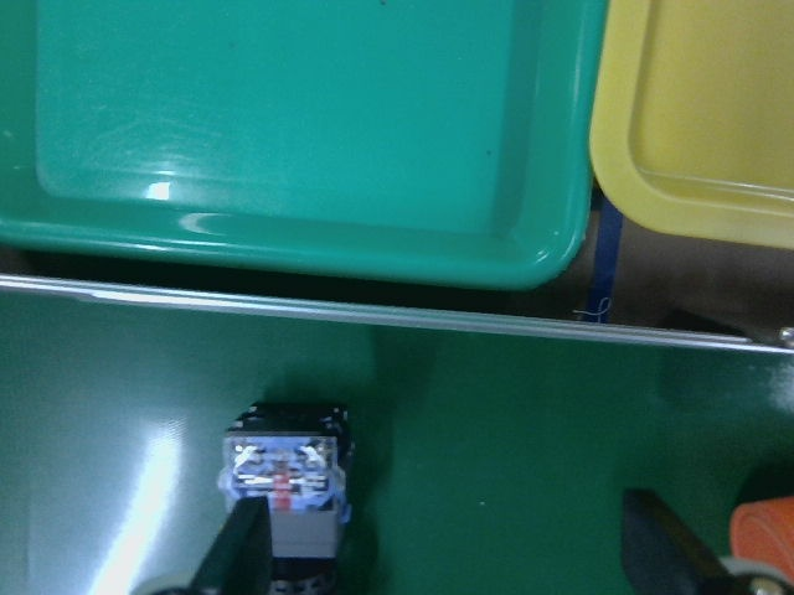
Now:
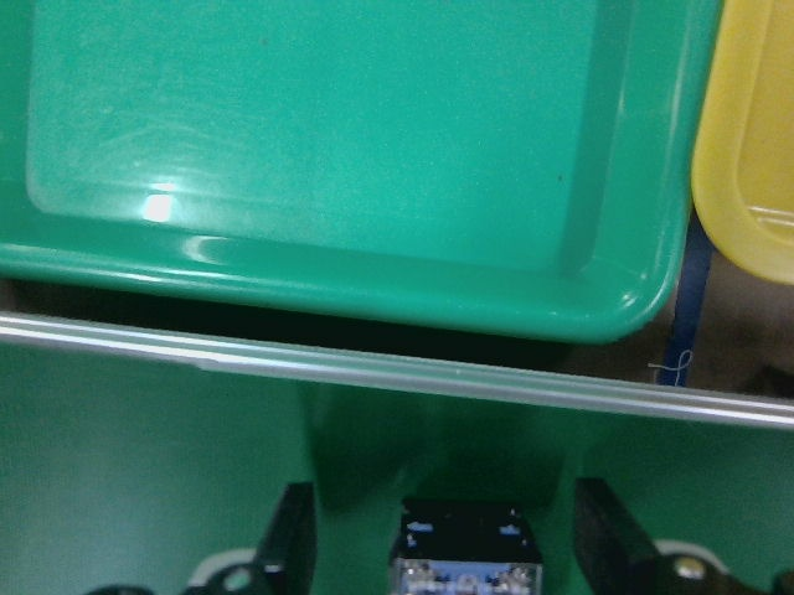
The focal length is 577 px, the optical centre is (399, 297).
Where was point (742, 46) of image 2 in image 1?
[627, 35]
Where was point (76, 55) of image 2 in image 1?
[74, 61]
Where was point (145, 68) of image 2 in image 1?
[133, 71]
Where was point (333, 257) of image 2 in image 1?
[297, 226]
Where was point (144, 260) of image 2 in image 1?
[137, 232]
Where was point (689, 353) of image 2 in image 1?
[607, 300]
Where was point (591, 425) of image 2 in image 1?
[497, 347]
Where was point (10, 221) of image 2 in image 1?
[24, 204]
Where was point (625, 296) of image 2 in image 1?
[542, 250]
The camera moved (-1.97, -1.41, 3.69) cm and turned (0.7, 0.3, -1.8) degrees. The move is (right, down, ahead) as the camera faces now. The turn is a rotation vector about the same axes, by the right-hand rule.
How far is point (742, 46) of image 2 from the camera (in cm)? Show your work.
In image 1: (627, 35)
Lens distortion: small
Without the rotation = (627, 35) rotated by (-0.7, -0.3, 1.8) degrees = (630, 51)
Parallax in x = 630 - 742 = -112 px
Pixels from centre = 630 - 399 = 231 px
Depth = (focal length × move right - pixels from centre × move ahead) / parallax = (577 × (-1.97) - 231 × 3.69) / (-112) = (-1136.69 - 852.39) / (-112) = -1989.08 / (-112) = 17.8 cm
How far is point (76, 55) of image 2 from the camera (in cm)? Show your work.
In image 1: (74, 61)
Lens distortion: small
Without the rotation = (74, 61) rotated by (-0.7, -0.3, 1.8) degrees = (79, 58)
Parallax in x = 79 - 76 = 3 px, too small to triangulate
Depth by eye ≈ 20.3 cm
